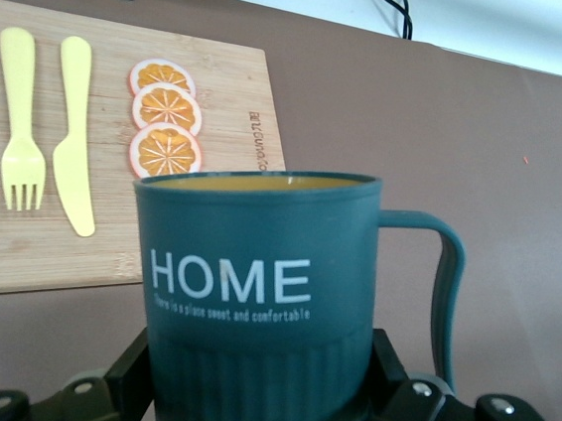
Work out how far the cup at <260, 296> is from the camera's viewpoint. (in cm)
It's 9.7 cm away.

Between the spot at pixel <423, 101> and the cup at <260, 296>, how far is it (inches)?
I'd say 19.6 in.

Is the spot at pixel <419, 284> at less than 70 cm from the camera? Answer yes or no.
yes

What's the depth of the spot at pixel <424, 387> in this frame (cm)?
10.7 cm, roughly.

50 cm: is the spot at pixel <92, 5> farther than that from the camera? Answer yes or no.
no

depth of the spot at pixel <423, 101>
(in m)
Close to 0.520 m.

